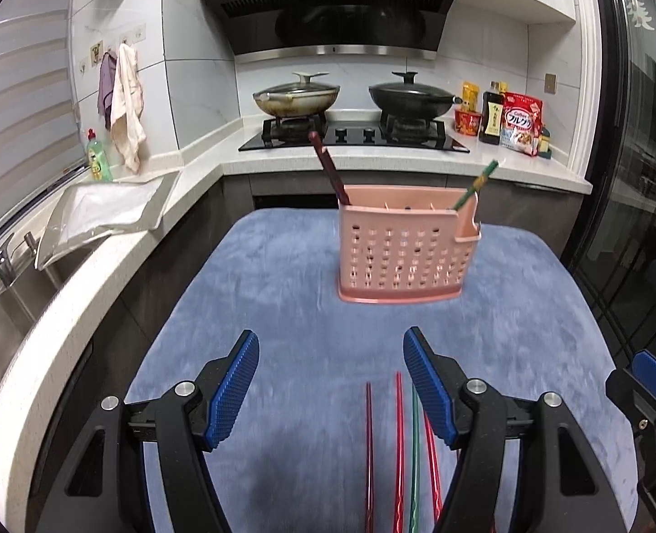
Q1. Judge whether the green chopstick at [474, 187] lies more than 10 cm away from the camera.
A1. yes

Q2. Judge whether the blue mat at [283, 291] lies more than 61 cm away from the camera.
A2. no

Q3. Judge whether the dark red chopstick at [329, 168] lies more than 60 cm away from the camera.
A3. no

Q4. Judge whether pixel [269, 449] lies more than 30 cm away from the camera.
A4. no

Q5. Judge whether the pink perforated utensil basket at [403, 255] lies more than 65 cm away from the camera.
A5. no

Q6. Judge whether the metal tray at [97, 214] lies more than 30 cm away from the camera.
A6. yes

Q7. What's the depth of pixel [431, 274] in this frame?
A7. I'd estimate 35.1 cm.

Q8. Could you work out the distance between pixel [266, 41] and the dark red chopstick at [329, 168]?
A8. Estimated: 108.6 cm.

